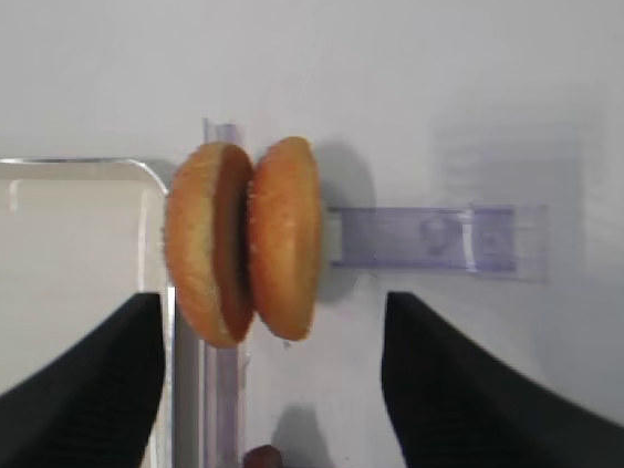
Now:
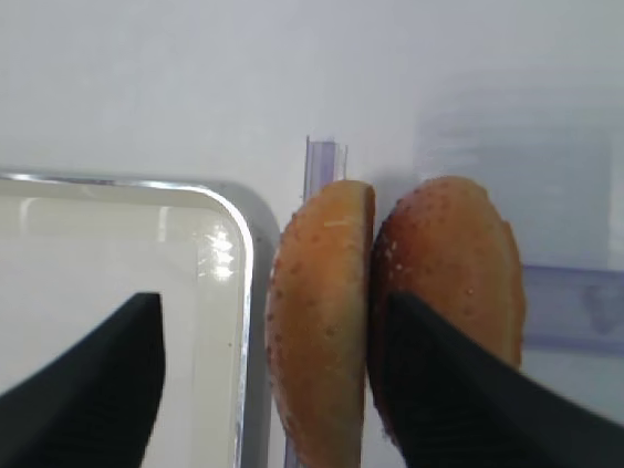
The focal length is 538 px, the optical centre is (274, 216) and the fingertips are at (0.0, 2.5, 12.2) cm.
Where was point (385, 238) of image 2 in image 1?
[249, 182]
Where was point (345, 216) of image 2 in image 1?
[208, 160]
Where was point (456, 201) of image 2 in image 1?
[284, 151]
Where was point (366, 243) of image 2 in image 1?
[219, 176]
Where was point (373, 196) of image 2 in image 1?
[244, 156]
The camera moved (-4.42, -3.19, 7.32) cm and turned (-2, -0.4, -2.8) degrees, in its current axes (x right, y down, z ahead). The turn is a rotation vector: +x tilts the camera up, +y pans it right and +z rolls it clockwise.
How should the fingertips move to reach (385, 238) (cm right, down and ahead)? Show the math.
Match in image 1: (249, 182)
Lens distortion: small
With the camera's turn undone = (249, 182) rotated by (2, 0.4, 2.8) degrees = (255, 162)
Shift in x = 255 - 385 = -130 px
Pixels from centre = 255 - 274 = -19 px
Depth = (focal length · move right - pixels from centre · move ahead) / shift = (538 · (-4.42) - (-19) · 7.32) / (-130) = (-2377.96 - (-139.08)) / (-130) = -2238.88 / (-130) = 17.2 cm
Right of the camera = (x - centre x) · depth / focal length = (385 - 274) · 17.2 / 538 = 3.5 cm
Down from the camera = (y - centre y) · depth / focal length = (238 - 216) · 17.2 / 538 = 0.7 cm
Offset = (right, down, depth) - fingertips = (3.5, 0.7, 17.2) - (0.0, 2.5, 12.2) = (3.5, -1.8, 5.0) cm
Is that point where the fingertips would close? no
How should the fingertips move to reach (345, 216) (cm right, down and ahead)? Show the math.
Match in image 1: (208, 160)
Lens distortion: small
With the camera's turn undone = (208, 160) rotated by (2, 0.4, 2.8) degrees = (215, 138)
Shift in x = 215 - 345 = -130 px
Pixels from centre = 215 - 274 = -59 px
Depth = (focal length · move right - pixels from centre · move ahead) / shift = (538 · (-4.42) - (-59) · 7.32) / (-130) = (-2377.96 - (-431.88)) / (-130) = -1946.08 / (-130) = 15.0 cm
Right of the camera = (x - centre x) · depth / focal length = (345 - 274) · 15.0 / 538 = 2.0 cm
Down from the camera = (y - centre y) · depth / focal length = (216 - 216) · 15.0 / 538 = 0.0 cm
Offset = (right, down, depth) - fingertips = (2.0, 0.0, 15.0) - (0.0, 2.5, 12.2) = (2.0, -2.5, 2.8) cm
Is that point where the fingertips would close? no
